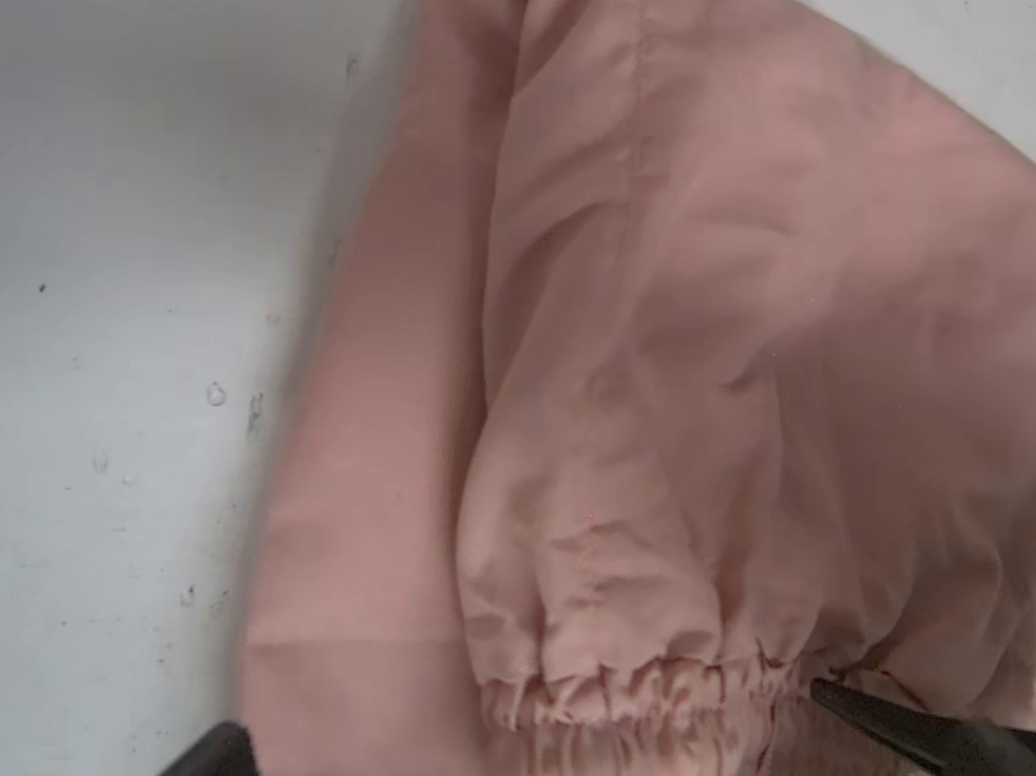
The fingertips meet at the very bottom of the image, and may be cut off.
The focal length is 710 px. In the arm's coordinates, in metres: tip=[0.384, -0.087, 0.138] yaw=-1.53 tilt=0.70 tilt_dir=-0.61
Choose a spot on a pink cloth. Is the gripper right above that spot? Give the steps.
Pink cloth: at (732, 352)
Going straight down, the gripper lands at: (405, 583)
Error right in the image ≈ 0.096 m
Error up in the image ≈ 0.059 m
Image right, in the arm's axes = (cos(yaw), sin(yaw)) = (cos(-1.53), sin(-1.53)) = (0.041, -0.999)
Image up, in the arm's axes = (-sin(yaw), cos(yaw)) = (0.999, 0.041)
Move = error right · image right + error up · image up = 0.096 · (0.041, -0.999) + 0.059 · (0.999, 0.041) = (0.063, -0.093) m
Target = tip + move = (0.384, -0.087) + (0.063, -0.093) = (0.447, -0.180) m
Length of the move = √(0.063² + (-0.093)²) = 0.112 m
Lined up (within 0.02 m)? 0.112 ≥ 0.02, so no
